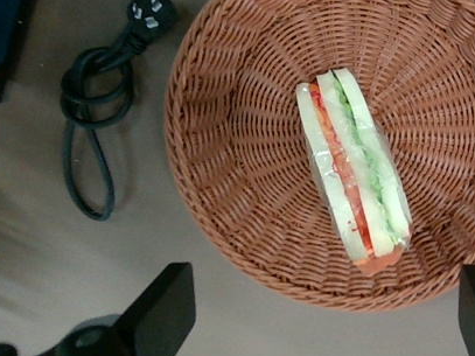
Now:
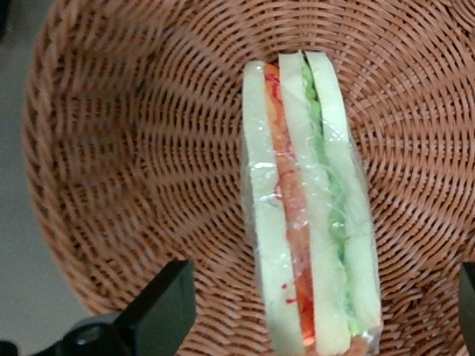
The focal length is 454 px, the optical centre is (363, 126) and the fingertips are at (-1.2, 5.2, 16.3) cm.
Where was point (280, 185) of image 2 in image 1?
[335, 163]
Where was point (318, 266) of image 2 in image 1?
[367, 207]
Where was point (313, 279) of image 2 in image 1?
[365, 215]
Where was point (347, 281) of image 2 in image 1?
[385, 213]
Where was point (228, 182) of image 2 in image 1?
[301, 167]
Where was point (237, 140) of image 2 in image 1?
[301, 137]
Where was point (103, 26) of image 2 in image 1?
[200, 82]
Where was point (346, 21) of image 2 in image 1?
[356, 42]
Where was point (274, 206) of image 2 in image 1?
[334, 177]
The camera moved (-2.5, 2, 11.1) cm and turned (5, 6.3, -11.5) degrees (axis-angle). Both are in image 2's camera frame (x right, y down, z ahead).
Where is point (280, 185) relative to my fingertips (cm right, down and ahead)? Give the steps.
Match in image 1: (335, 163)
Lens distortion: small
Corrected for the turn = (335, 163) rotated by (-5, -6.3, 11.5) degrees = (273, 192)
Parallax in x = 273 - 280 = -7 px, too small to triangulate
Depth ≈ 19.8 cm
Right of the camera = (x - centre x) · depth / focal length = (280 - 363) · 19.8 / 454 = -3.6 cm
Down from the camera = (y - centre y) · depth / focal length = (185 - 126) · 19.8 / 454 = 2.6 cm
From the fingertips = (right, down, depth) - fingertips = (-3.6, 2.6, 19.8) - (-1.2, 5.2, 16.3) = (-2.4, -2.6, 3.5) cm
Between the fingers? no
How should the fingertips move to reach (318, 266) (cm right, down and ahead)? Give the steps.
Match in image 1: (367, 207)
Lens distortion: small
Corrected for the turn = (367, 207) rotated by (-5, -6.3, 11.5) degrees = (296, 243)
Parallax in y = 243 - 266 = -23 px
Pixels from centre = 243 - 126 = 117 px
Depth = (focal length · move down - pixels from centre · move ahead) / parallax = (454 · 2 - 117 · 11.1) / (-23) = (908 - 1298.7) / (-23) = -390.7 / (-23) = 17.0 cm
Right of the camera = (x - centre x) · depth / focal length = (318 - 363) · 17.0 / 454 = -1.7 cm
Down from the camera = (y - centre y) · depth / focal length = (266 - 126) · 17.0 / 454 = 5.2 cm
From the fingertips = (right, down, depth) - fingertips = (-1.7, 5.2, 17.0) - (-1.2, 5.2, 16.3) = (-0.5, 0.0, 0.7) cm
Between the fingers? maybe
